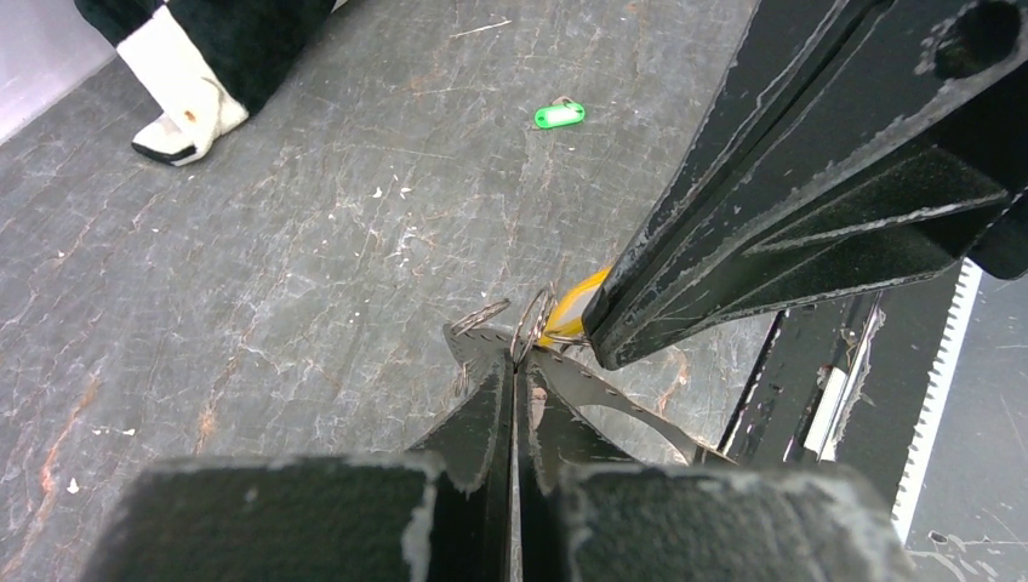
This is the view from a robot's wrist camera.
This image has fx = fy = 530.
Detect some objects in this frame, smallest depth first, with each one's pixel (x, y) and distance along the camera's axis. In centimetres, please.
- black and white plush: [210, 66]; 45.7 cm
- green key tag: [567, 113]; 50.4 cm

